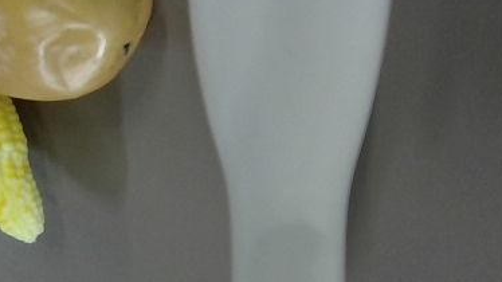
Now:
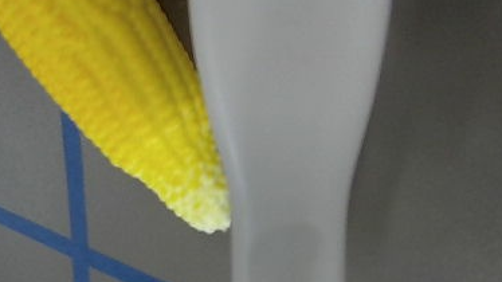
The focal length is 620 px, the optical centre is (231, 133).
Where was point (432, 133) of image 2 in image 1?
[68, 228]
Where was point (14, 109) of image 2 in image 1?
out of view
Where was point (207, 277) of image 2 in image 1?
out of view
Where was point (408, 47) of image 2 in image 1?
[46, 174]
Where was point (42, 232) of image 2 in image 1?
out of view
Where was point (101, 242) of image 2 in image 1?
out of view
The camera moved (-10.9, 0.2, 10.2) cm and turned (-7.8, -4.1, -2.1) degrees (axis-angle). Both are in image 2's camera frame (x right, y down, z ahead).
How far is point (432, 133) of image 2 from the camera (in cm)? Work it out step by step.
In image 1: (68, 228)
Lens distortion: small
Corrected for the turn = (68, 228) rotated by (7.8, 4.1, 2.1) degrees = (114, 137)
Disparity in x = 114 - 432 = -318 px
Pixels from centre = 114 - 231 = -117 px
Depth = (focal length · move right - pixels from centre · move ahead) / disparity = (620 · (-10.9) - (-117) · 10.2) / (-318) = (-6758 - (-1193.4)) / (-318) = -5564.6 / (-318) = 17.5 cm
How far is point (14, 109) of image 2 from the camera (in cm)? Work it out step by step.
In image 1: out of view, so can't triangulate
Depth ≈ 27.1 cm
